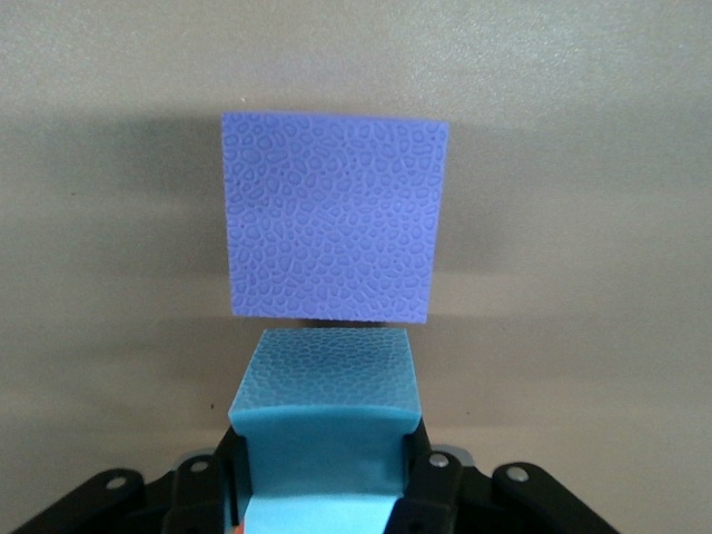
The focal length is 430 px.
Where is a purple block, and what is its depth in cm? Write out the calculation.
Position in the image: (329, 229)
Edges: (226, 213), (438, 222)
Size in pixels = sqrt((438 - 226)**2 + (222 - 213)**2) = 212 px
Real size ~ 5.8 cm
Distance = focal length * real size / size in pixels = 430 * 5.8 / 212 = 11.8 cm
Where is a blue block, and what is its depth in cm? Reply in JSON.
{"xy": [324, 389], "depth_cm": 14.0}
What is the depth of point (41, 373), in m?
0.209
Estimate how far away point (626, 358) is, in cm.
20.4
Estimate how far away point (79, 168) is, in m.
0.173
